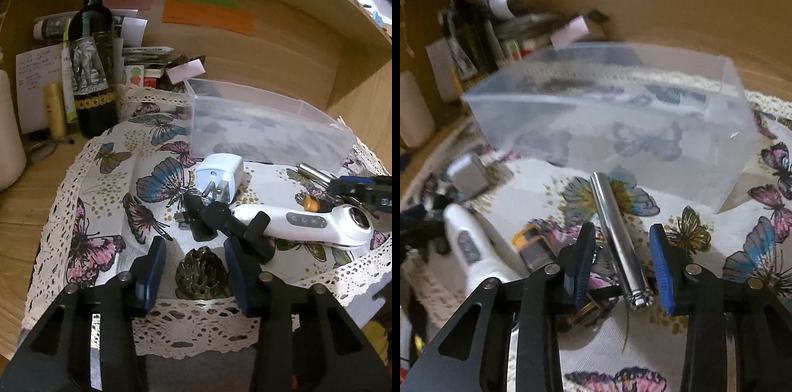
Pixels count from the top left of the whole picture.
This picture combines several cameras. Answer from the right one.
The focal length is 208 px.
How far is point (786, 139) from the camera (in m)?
0.200
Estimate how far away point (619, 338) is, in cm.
9.5
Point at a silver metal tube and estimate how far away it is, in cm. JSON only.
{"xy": [618, 233], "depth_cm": 12.7}
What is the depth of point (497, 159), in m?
0.197
